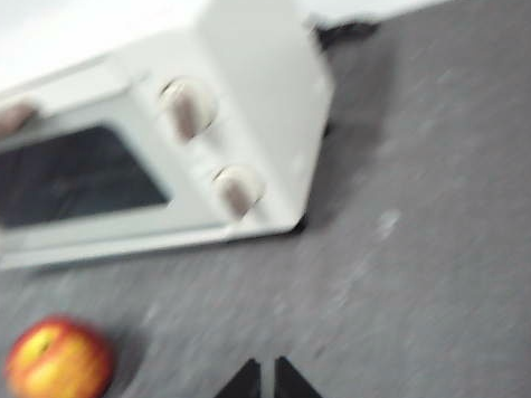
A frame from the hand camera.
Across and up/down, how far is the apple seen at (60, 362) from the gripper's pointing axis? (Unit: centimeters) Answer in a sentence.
To line the gripper up with the apple seen at (60, 362) in its own frame, it should move 14.6 cm left and 13.3 cm down.
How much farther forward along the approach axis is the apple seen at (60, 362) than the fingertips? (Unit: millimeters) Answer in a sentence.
Along the gripper's pointing direction, the apple seen at (60, 362) lies ahead of the fingertips by 205 mm.
